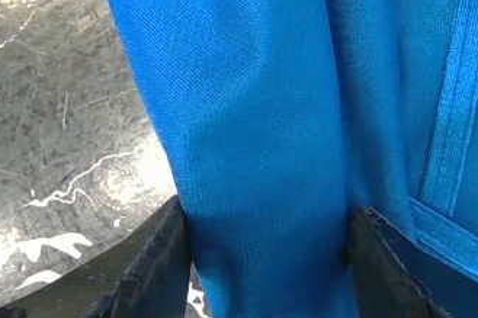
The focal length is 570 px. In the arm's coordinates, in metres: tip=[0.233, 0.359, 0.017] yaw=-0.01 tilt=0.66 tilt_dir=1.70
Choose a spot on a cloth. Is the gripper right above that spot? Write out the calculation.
Cloth: at (438, 6)
Spot straight below the gripper: (270, 216)
Gap right in the image: about 0.040 m
Gap up in the image: about 0.053 m
Image right, in the arm's axes = (cos(yaw), sin(yaw)) = (cos(-0.01), sin(-0.01)) = (1.000, -0.010)
Image up, in the arm's axes = (-sin(yaw), cos(yaw)) = (0.010, 1.000)
Move = gap right * image right + gap up * image up = 0.040 * (1.000, -0.010) + 0.053 * (0.010, 1.000) = (0.041, 0.053) m
Goal = tip + move = (0.233, 0.359) + (0.041, 0.053) = (0.274, 0.412) m
Length of the move = sqrt(0.041^2 + 0.053^2) = 0.067 m
Lined up (within 0.02 m)? 0.067 >= 0.02, so no
